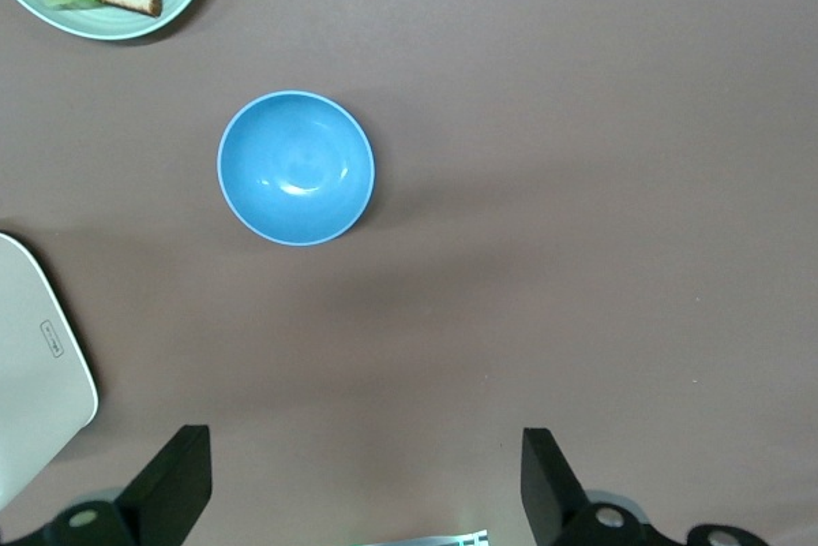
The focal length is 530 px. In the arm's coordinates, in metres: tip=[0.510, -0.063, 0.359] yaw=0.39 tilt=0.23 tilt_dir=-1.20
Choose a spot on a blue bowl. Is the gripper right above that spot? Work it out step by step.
Blue bowl: pixel (296, 159)
Spot straight below the gripper: (392, 185)
Gap right in the image ~ -0.088 m
Gap up in the image ~ 0.031 m
Image right, in the arm's axes = (cos(yaw), sin(yaw)) = (cos(0.39), sin(0.39)) = (0.925, 0.380)
Image up, in the arm's axes = (-sin(yaw), cos(yaw)) = (-0.380, 0.925)
Move = gap right * image right + gap up * image up = -0.088 * (0.925, 0.380) + 0.031 * (-0.380, 0.925) = (-0.093, -0.005) m
New position = tip + move = (0.510, -0.063) + (-0.093, -0.005) = (0.417, -0.068) m
Distance to move = sqrt((-0.093)**2 + (-0.005)**2) = 0.093 m
Lined up (within 0.02 m)? 0.093 >= 0.02, so no
